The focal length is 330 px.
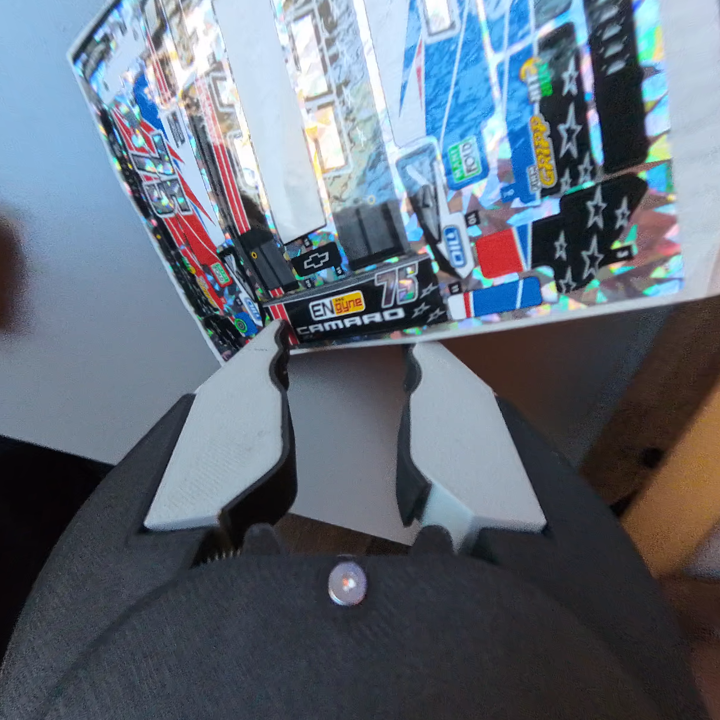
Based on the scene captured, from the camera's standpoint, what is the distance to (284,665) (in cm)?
4.2

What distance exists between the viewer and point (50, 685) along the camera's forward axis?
0.042 m

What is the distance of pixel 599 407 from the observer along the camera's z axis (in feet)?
0.635

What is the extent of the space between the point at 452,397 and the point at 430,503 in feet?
0.105

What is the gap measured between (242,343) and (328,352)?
4.9 centimetres

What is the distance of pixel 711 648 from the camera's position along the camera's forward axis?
5.68 inches

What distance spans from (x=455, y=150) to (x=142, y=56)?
0.126 m

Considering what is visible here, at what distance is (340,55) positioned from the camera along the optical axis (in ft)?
0.306

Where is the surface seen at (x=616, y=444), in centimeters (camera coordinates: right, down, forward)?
(15.0, 4.9, 20.2)

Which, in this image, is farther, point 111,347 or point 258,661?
point 111,347

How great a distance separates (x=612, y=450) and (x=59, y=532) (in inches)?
16.80

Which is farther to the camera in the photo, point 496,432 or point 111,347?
point 111,347

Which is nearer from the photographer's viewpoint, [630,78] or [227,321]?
[630,78]

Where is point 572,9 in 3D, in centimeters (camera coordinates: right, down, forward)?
(4.7, -7.7, 7.4)

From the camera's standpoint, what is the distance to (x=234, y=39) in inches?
4.09

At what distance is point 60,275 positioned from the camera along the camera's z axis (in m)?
0.178

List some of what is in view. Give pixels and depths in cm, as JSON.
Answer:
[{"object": "sticker sheet", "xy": [379, 152], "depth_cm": 9.8}]

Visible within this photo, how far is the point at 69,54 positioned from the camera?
0.136 m
